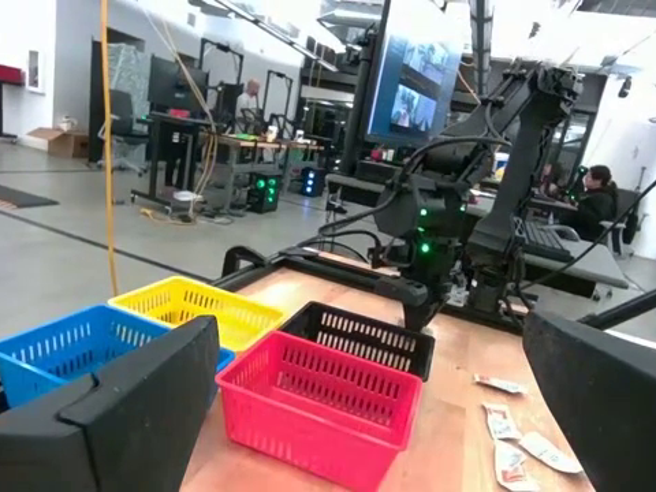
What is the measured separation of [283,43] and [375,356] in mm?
4788

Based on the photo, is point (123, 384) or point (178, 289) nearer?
point (123, 384)

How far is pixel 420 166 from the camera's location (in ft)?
1.847

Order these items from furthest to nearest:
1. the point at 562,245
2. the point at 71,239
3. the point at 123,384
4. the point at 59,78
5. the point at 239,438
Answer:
the point at 59,78, the point at 71,239, the point at 562,245, the point at 239,438, the point at 123,384

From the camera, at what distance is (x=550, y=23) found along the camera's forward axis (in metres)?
4.161

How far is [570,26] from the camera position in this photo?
413.4 centimetres

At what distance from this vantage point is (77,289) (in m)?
2.316

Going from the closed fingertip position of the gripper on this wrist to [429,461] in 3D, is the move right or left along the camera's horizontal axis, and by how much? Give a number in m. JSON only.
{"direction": "right", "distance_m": 0.077}

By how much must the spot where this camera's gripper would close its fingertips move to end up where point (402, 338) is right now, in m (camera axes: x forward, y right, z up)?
(0.398, 0.076, -0.086)

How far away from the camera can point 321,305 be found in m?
0.532

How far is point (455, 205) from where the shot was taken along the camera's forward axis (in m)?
0.537

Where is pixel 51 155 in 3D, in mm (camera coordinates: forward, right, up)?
(5272, -3320, 1090)

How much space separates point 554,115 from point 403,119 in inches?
27.93

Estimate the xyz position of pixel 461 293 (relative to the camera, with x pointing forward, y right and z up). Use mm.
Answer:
(778, 234, -83)

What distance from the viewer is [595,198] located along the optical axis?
3380 millimetres

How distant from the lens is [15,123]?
5.036m

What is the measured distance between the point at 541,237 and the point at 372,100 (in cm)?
57.8

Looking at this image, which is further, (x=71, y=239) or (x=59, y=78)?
(x=59, y=78)

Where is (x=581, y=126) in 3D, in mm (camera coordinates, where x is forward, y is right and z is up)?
(4419, 2542, 1199)

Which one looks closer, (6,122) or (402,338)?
(402,338)

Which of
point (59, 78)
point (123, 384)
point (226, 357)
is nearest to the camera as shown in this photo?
point (123, 384)

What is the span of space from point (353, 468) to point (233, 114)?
14.110 ft

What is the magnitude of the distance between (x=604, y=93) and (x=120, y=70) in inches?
187.63

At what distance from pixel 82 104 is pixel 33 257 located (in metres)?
3.242

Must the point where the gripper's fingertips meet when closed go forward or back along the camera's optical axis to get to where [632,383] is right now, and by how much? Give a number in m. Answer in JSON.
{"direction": "back", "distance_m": 0.037}

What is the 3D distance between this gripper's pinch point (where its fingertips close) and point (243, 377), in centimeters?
29.6

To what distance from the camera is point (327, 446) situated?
12.46 inches
